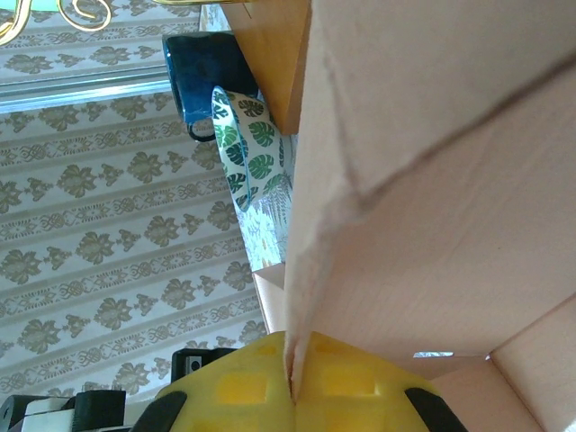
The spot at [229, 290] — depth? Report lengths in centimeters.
approximately 79.4 centimeters
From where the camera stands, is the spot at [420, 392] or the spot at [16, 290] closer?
the spot at [420, 392]
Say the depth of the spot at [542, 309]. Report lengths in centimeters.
approximately 13.5 centimeters
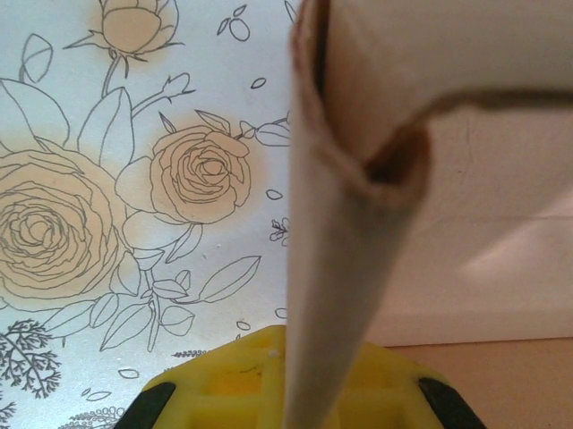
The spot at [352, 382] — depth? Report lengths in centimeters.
approximately 7.3 centimeters
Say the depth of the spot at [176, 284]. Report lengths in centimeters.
approximately 9.7 centimeters
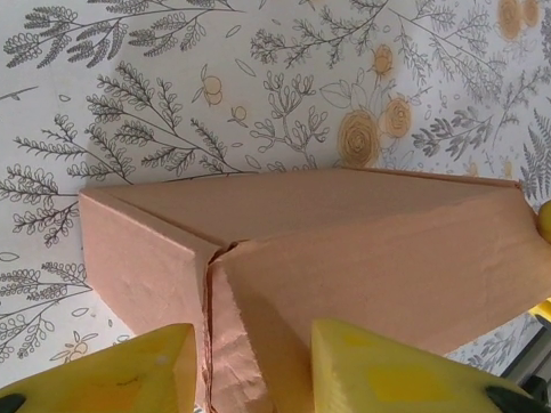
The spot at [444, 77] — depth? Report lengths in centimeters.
approximately 32.8 centimeters
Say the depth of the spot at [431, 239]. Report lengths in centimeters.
approximately 13.8 centimeters
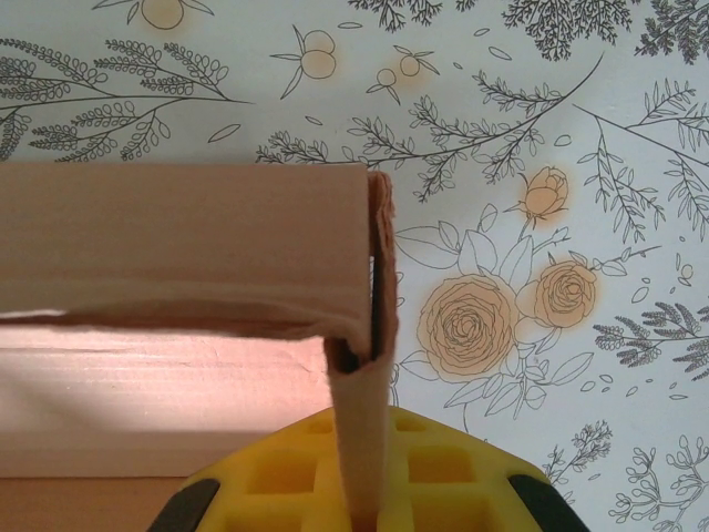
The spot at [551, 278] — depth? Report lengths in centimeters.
approximately 16.3 centimeters
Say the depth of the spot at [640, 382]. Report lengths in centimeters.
approximately 17.8 centimeters
